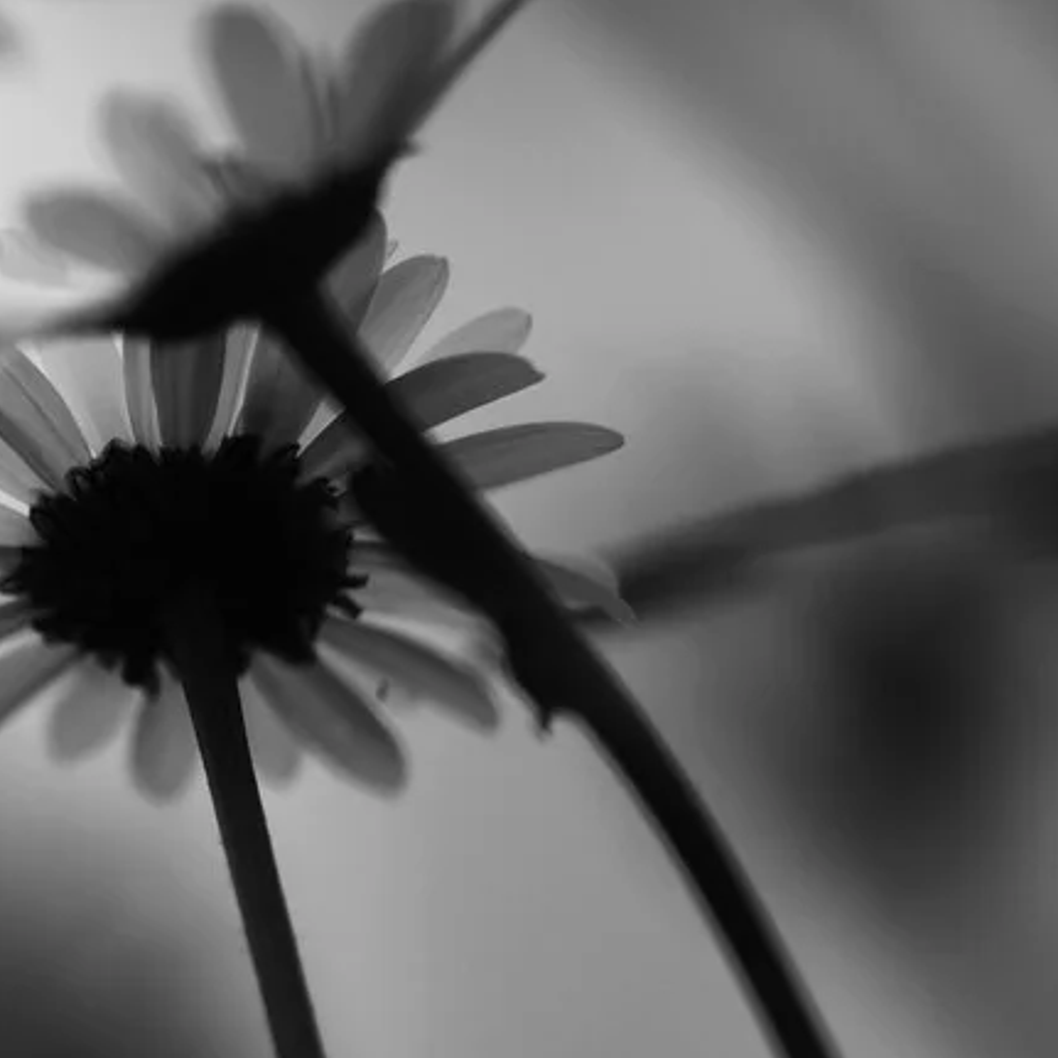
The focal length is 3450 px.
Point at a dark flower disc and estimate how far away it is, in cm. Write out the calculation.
Pixel: (185, 553)
Edges: (6, 573), (349, 543)
Span in pixels = √((349 - 6)² + (573 - 543)²) = 344 px
Physical span ≈ 1.6 cm
Distance from the camera = focal length · physical span / span in pixels = 3450 · 1.6 / 344 = 16.0 cm
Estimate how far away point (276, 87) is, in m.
0.145
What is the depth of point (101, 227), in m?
0.144
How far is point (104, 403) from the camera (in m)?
0.166
